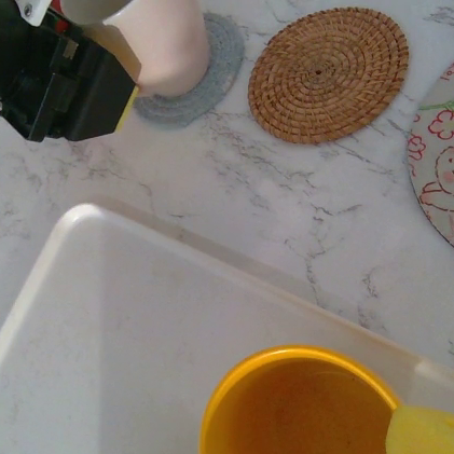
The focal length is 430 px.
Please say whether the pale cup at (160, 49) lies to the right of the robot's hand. No.
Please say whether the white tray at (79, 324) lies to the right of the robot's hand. No.
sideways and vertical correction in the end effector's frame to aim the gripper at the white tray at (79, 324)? Left: 0.080 m and down: 0.115 m.
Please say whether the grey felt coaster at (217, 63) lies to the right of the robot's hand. Yes.
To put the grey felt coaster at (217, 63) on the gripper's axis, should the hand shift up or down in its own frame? Up.
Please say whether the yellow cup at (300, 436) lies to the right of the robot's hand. Yes.
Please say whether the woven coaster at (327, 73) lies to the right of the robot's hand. Yes.
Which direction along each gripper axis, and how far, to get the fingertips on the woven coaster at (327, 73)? Right: 0.103 m, up: 0.069 m and forward: 0.255 m.
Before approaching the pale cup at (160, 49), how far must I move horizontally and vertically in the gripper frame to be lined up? Left: 0.014 m and up: 0.084 m.
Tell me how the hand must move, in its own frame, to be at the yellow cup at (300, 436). Right: 0.068 m, down: 0.116 m and forward: 0.106 m.
